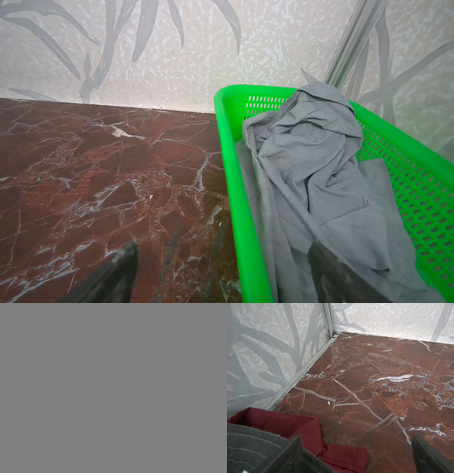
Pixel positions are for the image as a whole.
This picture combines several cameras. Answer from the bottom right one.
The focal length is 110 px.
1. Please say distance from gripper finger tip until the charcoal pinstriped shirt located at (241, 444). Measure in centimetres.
About 11.1 centimetres.
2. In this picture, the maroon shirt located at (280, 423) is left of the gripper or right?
Left.
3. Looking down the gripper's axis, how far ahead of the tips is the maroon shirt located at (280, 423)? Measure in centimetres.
About 6.1 centimetres.
